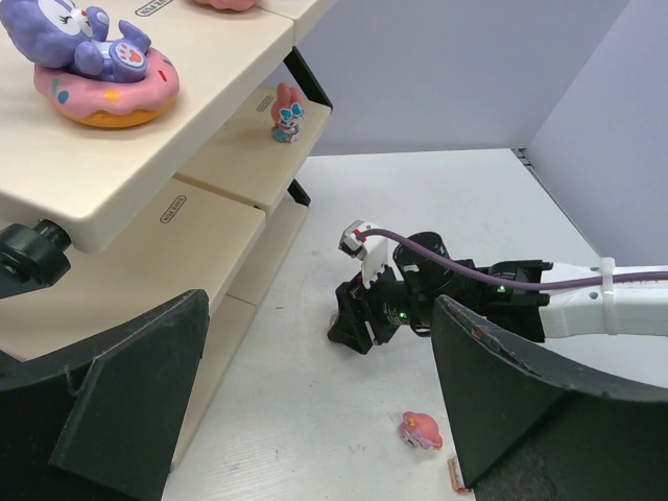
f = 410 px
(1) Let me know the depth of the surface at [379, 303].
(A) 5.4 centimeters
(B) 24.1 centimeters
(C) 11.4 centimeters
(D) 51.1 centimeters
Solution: D
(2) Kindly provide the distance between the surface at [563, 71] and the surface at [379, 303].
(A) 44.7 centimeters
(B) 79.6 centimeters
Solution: B
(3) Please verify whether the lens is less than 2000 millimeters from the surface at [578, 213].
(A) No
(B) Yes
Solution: B
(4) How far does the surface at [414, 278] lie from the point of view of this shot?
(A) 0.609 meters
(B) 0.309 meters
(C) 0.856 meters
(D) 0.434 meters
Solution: D
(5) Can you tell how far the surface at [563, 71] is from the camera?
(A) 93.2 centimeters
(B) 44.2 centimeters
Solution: A
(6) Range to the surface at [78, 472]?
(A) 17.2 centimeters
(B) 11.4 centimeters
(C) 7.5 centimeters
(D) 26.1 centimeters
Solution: C
